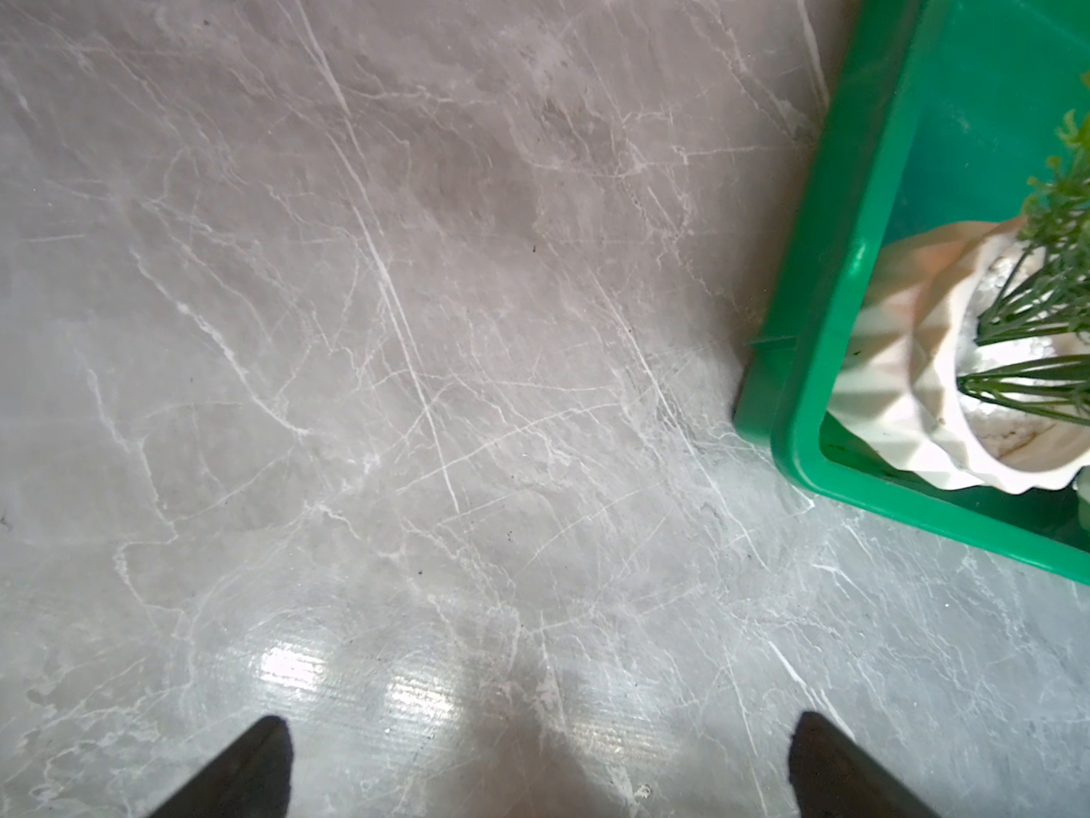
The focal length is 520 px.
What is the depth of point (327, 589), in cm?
20.9
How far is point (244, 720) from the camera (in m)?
0.208
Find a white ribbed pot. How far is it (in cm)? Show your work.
Position in the image: (893, 403)
Endpoints: (897, 242), (991, 486)
Span in pixels = √((991 − 897)² + (486 − 242)²) = 261 px
Physical span ≈ 8.5 cm
Depth = focal length × physical span ÷ span in pixels = 520 × 8.5 ÷ 261 = 16.9 cm
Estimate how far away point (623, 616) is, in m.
0.235
